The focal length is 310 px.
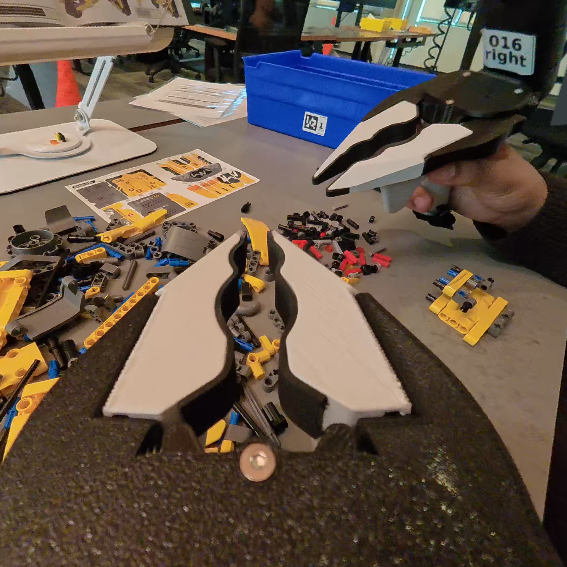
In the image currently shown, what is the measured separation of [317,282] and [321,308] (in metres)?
0.013

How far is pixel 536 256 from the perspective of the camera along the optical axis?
0.315 meters

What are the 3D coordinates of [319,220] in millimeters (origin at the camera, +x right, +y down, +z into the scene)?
(37, -70, 336)

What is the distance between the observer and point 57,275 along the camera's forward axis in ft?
0.740

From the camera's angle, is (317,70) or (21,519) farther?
(317,70)

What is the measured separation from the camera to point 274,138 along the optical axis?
51.5 cm

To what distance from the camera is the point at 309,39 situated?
238.0cm

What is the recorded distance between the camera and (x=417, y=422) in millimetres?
66

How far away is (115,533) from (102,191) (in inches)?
14.44

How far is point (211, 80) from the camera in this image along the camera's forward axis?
215.4 centimetres

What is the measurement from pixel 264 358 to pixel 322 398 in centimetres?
14.1

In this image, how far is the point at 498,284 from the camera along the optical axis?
30.9cm

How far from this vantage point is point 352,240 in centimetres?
32.1

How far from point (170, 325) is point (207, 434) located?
10.7cm

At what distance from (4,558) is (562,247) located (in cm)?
39.4

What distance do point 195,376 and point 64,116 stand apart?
0.610 m

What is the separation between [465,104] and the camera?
0.224 m

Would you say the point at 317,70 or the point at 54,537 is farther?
the point at 317,70

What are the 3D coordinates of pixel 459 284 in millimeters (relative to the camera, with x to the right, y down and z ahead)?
(140, 0, 262)

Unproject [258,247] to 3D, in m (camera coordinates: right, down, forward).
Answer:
(-0.024, -0.033, 0.276)
